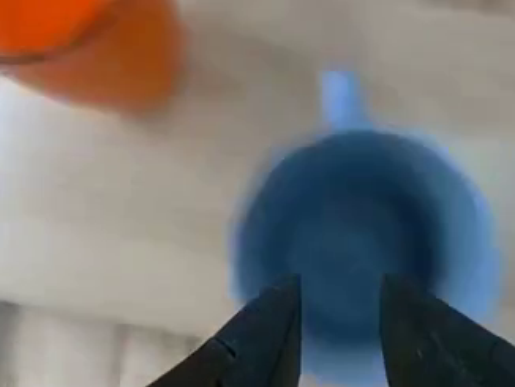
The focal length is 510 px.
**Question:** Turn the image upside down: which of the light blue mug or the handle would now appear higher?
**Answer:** The light blue mug

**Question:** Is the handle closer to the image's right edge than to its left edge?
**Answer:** Yes

